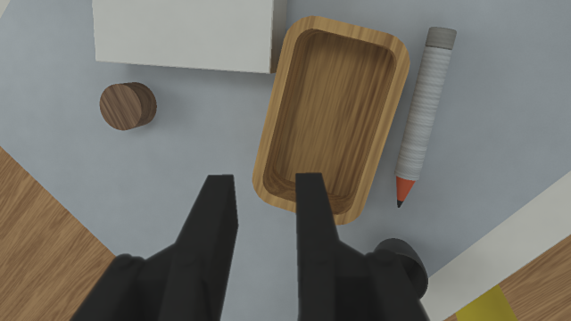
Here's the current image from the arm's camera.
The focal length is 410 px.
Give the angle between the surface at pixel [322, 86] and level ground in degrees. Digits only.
0
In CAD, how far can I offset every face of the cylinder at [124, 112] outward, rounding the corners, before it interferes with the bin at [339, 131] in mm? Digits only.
106
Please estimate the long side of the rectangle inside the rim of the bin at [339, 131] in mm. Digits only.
118
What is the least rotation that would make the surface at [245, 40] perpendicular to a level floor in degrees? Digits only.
90
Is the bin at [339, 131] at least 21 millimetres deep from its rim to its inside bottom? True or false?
True
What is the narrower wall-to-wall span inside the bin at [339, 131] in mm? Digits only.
66
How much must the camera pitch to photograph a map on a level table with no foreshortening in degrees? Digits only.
19
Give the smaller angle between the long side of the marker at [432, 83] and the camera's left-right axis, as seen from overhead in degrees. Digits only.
81
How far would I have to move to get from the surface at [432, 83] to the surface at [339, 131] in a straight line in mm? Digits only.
75
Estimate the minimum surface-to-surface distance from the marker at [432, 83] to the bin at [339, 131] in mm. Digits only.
10
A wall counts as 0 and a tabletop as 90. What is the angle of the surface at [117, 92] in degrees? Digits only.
90
